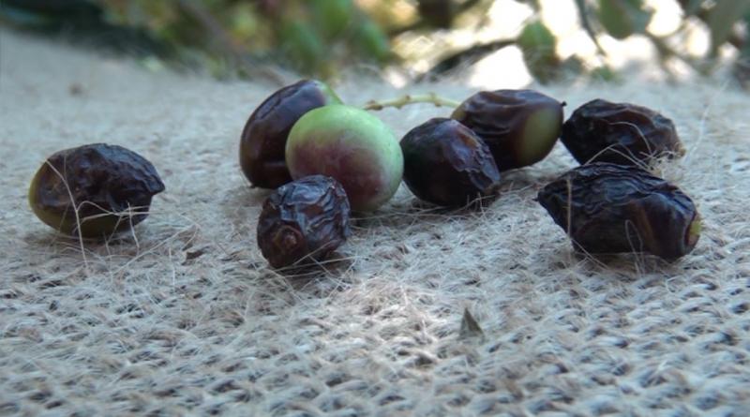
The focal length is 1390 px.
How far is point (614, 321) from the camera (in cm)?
16.1
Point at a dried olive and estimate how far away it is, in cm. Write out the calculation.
Pixel: (622, 211)
Edges: (540, 192), (699, 230)
Apparent span = √((699 − 540)² + (230 − 192)²) = 163 px
Physical span ≈ 2.0 cm
Distance = focal length × physical span ÷ apparent span = 1390 × 2.0 ÷ 163 = 17.1 cm
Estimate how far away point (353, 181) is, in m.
0.187
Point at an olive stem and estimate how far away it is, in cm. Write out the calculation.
Pixel: (411, 101)
Edges: (362, 106), (459, 102)
Apparent span = √((459 − 362)² + (106 − 102)²) = 97 px
Physical span ≈ 1.5 cm
Distance = focal length × physical span ÷ apparent span = 1390 × 1.5 ÷ 97 = 21.5 cm
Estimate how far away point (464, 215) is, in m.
0.195
